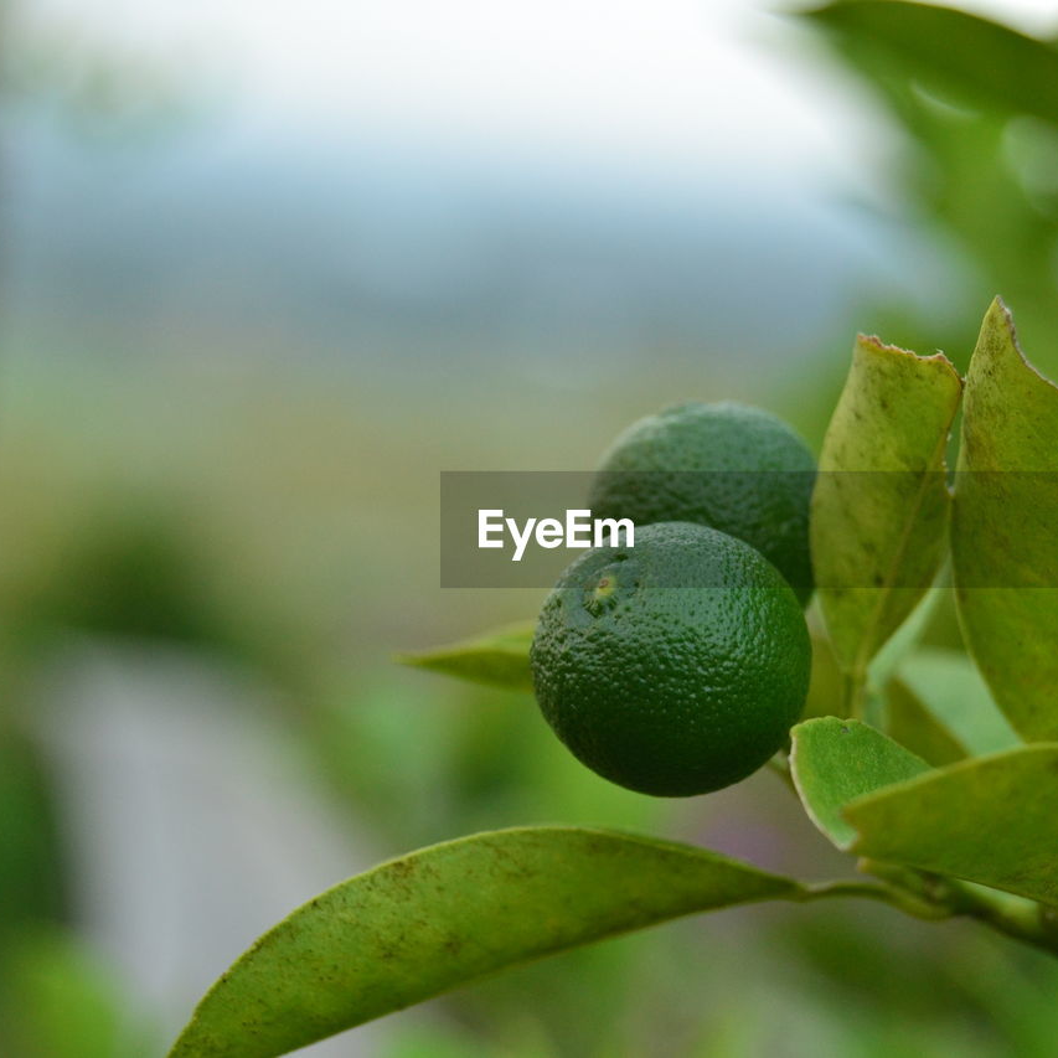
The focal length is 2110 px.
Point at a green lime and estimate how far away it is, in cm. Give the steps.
Pixel: (672, 660)
Edge pixels: (532, 669), (809, 650)
Apparent size = √((809 - 532)² + (669 - 650)²) = 278 px
True size ≈ 3.1 cm
Distance from the camera = focal length × true size / apparent size = 2110 × 3.1 / 278 = 23.5 cm
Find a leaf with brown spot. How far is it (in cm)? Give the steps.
Pixel: (452, 927)
Edge pixels: (180, 1036), (804, 888)
Apparent size = √((804 - 180)² + (1036 - 888)²) = 641 px
True size ≈ 7.1 cm
Distance from the camera = focal length × true size / apparent size = 2110 × 7.1 / 641 = 23.4 cm
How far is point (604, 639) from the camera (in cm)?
23.3
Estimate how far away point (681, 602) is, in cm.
23.4
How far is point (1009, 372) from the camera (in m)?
0.219
